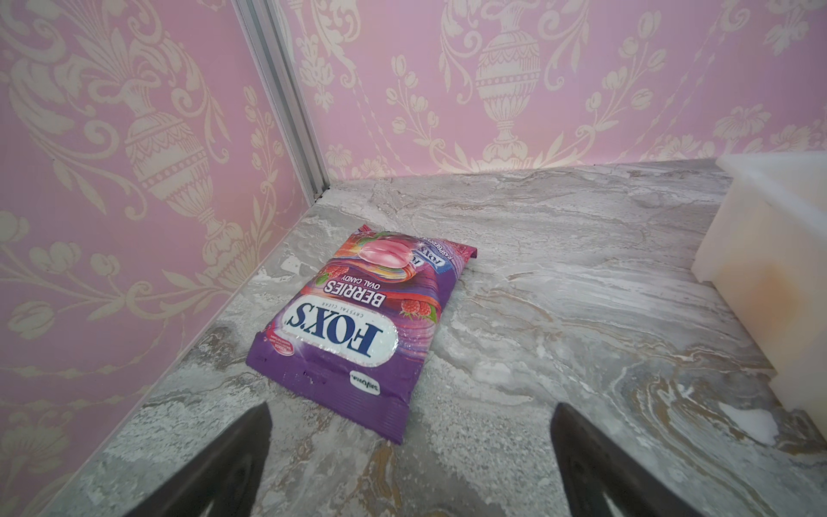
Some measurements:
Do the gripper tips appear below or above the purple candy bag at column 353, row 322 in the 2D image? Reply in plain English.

In the 2D image, the gripper tips are below the purple candy bag at column 353, row 322.

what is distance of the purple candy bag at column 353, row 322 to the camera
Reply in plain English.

The purple candy bag at column 353, row 322 sits 0.204 m from the camera.

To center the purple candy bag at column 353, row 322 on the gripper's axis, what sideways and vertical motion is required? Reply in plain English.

The in-plane displacement from the gripper axis to the purple candy bag at column 353, row 322 amounts to 0.038 m to the left and 0.044 m down.

